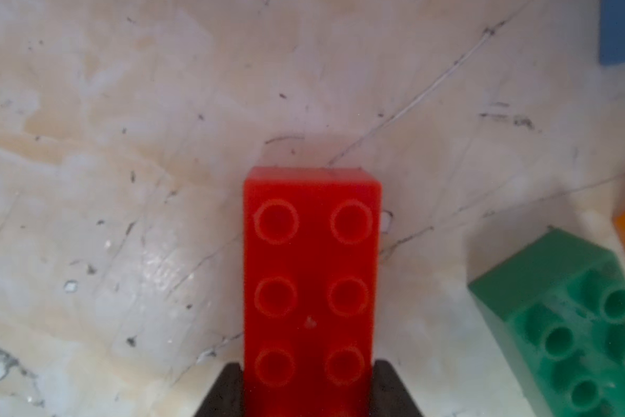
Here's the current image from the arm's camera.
Q1. After giving the photo a quarter turn to the left, is the gripper above or below the green brick at 558,306? Return JSON.
A1. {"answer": "below"}

Q2. With the camera held level facing south, which way from centre lies the green brick at 558,306, east or west? Return JSON.
A2. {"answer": "west"}

